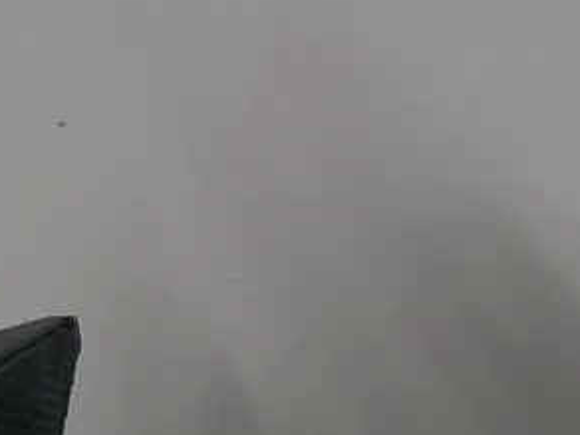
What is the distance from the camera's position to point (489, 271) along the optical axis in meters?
0.157

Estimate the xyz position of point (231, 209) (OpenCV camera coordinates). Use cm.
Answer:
(-1.3, -0.2, 17.5)

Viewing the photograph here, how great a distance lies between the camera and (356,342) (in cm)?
15.1

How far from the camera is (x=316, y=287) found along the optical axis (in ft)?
0.525

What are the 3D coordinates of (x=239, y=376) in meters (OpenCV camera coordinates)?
(-0.010, 0.031, 0.149)

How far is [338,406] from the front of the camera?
0.469 feet

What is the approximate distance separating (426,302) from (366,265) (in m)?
0.015

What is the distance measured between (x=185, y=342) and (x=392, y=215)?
52 millimetres

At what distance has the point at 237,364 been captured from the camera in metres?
0.151

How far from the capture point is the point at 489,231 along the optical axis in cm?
16.3

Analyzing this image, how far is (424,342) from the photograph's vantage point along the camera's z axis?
0.148 metres

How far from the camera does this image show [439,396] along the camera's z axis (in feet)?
0.460

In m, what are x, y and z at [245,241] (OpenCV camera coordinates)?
(-0.010, 0.005, 0.169)

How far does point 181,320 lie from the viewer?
0.158m
